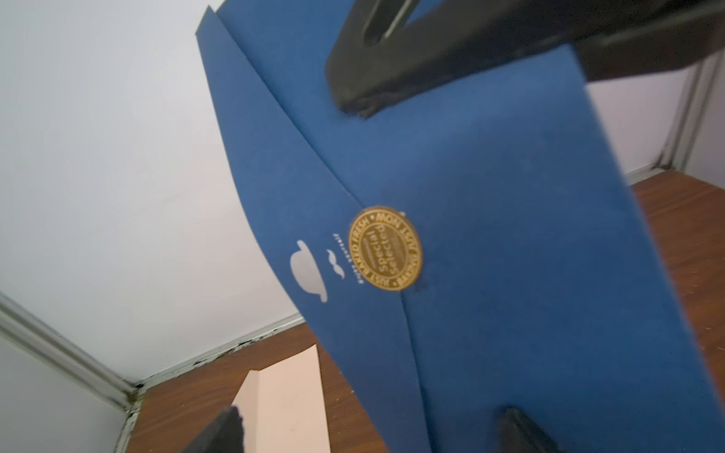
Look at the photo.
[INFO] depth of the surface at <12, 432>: 17.4 in
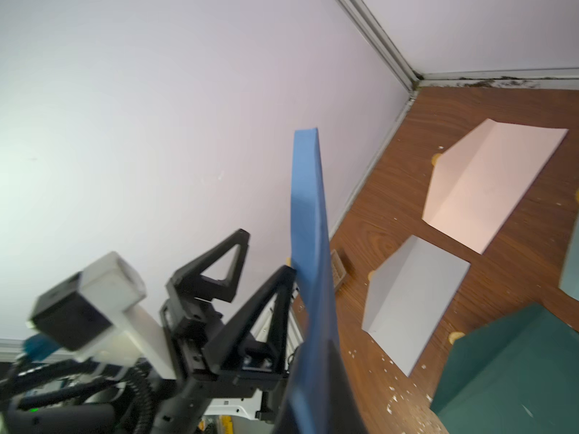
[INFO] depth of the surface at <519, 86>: 18.3 in
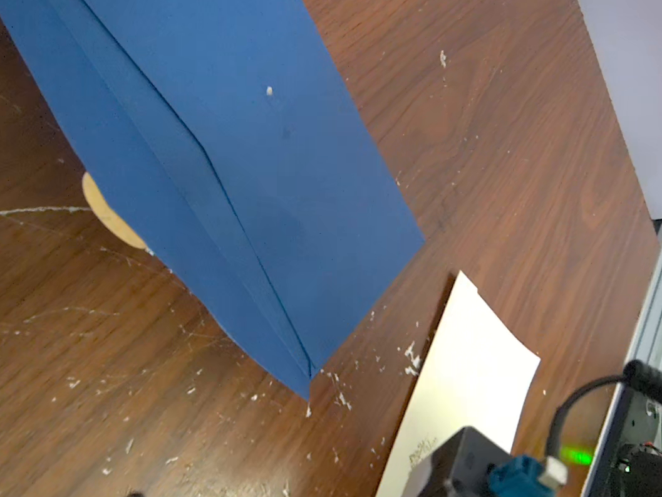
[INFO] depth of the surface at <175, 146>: 6.5 in
